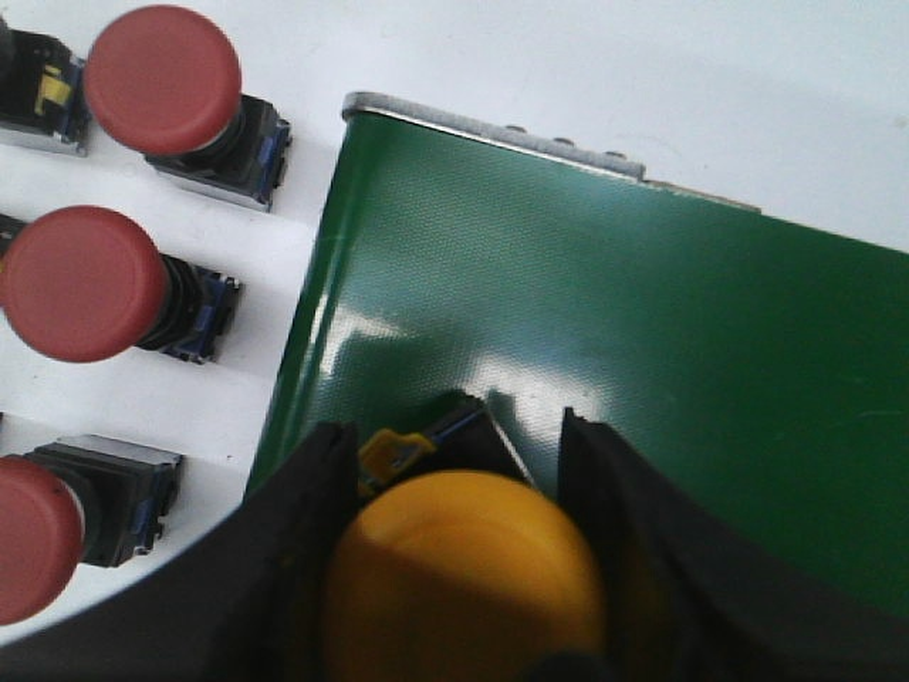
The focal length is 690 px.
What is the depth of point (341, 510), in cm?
11.2
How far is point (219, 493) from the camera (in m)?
0.235
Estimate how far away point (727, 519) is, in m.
0.175
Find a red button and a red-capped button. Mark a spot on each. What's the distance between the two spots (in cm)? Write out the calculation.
Red button: at (39, 512), depth ≈ 16.0 cm
Red-capped button: at (162, 70), depth ≈ 17.2 cm
Difference across the image ≈ 10.7 cm
Depth difference = 17.2 - 16.0 = 1.2 cm
Straight-line distance = √(difference across the image² + depth difference²) = √(10.7² + 1.2²) = 10.8 cm
